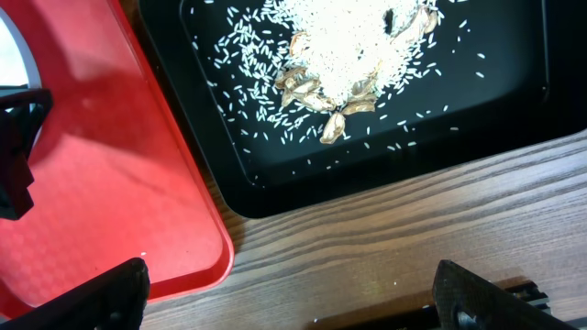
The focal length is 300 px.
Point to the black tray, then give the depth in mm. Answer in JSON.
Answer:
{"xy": [514, 101], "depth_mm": 224}

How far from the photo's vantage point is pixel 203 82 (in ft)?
0.776

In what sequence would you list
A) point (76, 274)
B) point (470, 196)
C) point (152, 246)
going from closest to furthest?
point (470, 196) < point (152, 246) < point (76, 274)

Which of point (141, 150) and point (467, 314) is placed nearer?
point (467, 314)

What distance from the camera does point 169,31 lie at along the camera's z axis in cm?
21.1

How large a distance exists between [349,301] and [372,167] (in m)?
0.148

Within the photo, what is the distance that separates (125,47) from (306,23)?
0.145m

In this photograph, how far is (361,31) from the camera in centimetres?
21.3

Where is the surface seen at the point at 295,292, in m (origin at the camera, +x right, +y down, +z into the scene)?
(0.005, 0.132, 0.303)

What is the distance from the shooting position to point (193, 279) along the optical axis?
11.77 inches

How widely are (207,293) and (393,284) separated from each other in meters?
0.191

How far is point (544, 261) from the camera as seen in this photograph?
270mm

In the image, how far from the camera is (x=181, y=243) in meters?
0.291

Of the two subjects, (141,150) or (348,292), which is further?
(348,292)

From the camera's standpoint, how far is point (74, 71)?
0.244 meters

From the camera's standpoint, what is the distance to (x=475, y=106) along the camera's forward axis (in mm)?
227

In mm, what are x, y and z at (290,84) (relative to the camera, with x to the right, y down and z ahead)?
(0, -60, 225)

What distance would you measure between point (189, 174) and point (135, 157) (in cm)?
5.1
